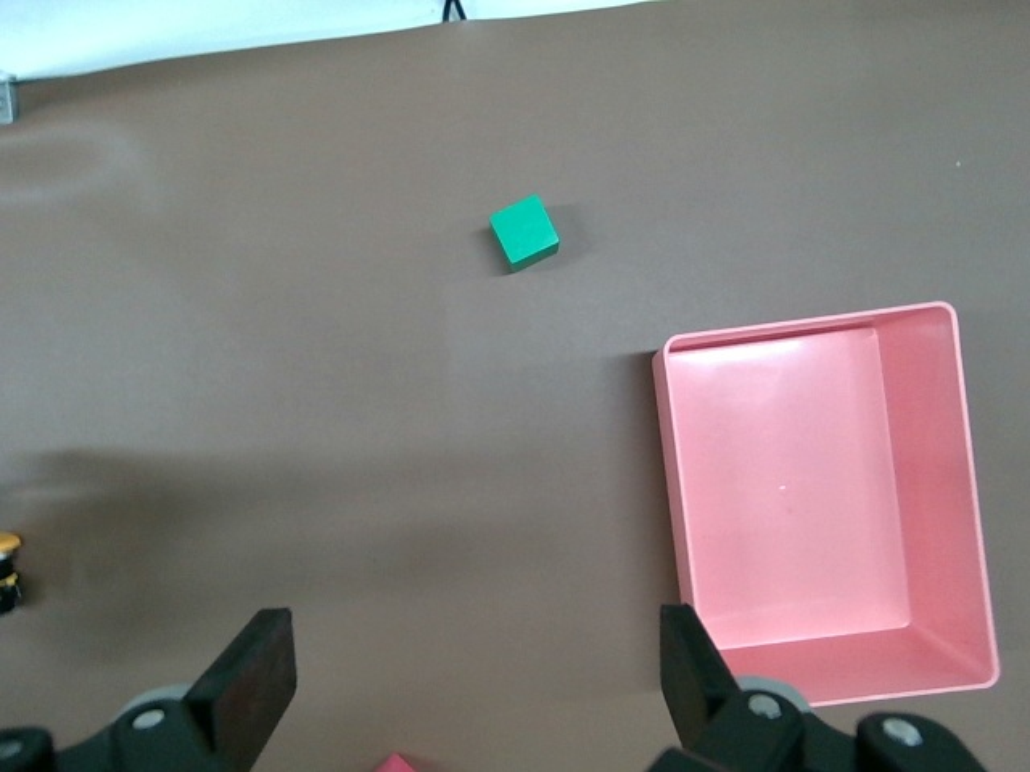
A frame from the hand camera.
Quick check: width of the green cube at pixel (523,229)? About 4.8 cm, judging by the image.
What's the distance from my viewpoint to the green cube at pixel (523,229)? Around 56.1 cm.
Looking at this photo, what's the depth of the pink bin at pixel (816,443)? Depth: 60.4 cm.
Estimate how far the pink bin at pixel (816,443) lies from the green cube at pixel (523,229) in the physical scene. 35.0 cm
